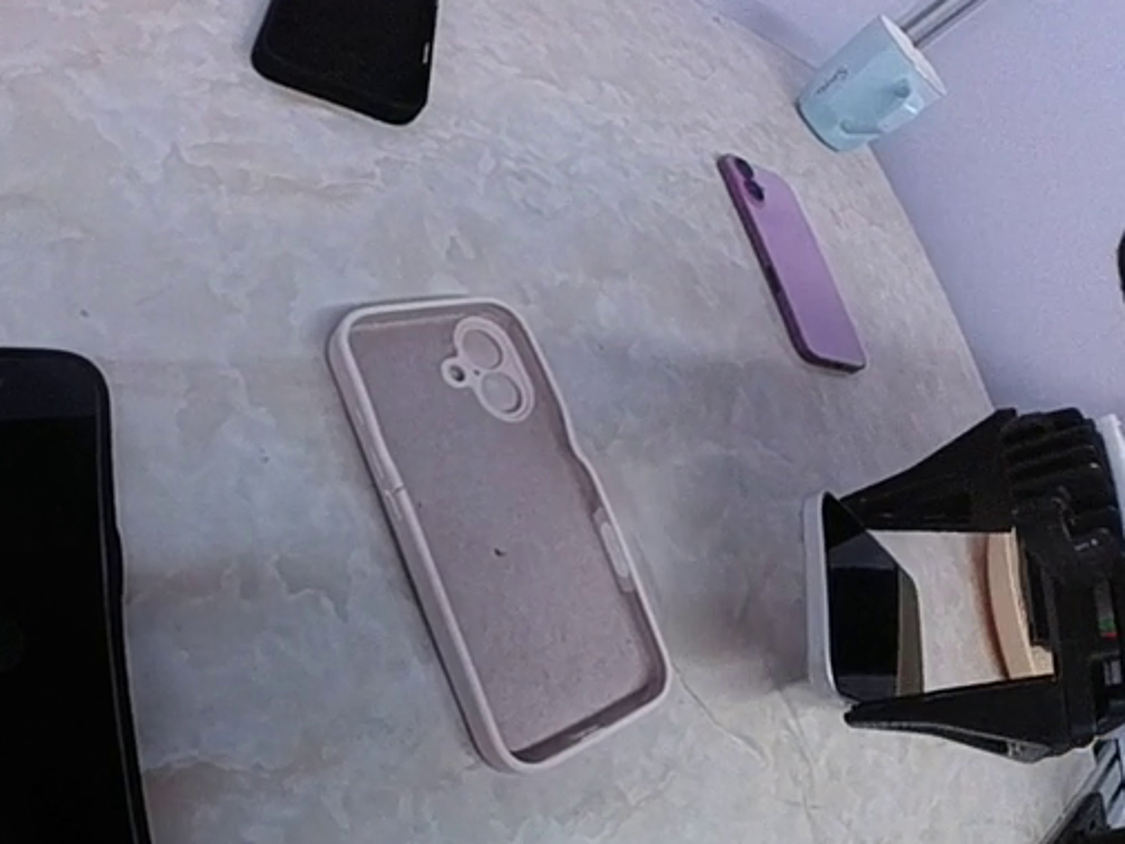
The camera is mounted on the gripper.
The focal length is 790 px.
(1) What's the real length of the pink case at column 497, row 513, longest dimension in millimetres?
Solution: 154 mm
(2) Compute the depth of the phone at column 771, row 212 in camera coordinates. (in millimetres)
Solution: 438 mm
(3) Using depth, how far is the pink case at column 497, row 513 from the phone at column 771, row 212 in millimetres?
Solution: 313 mm
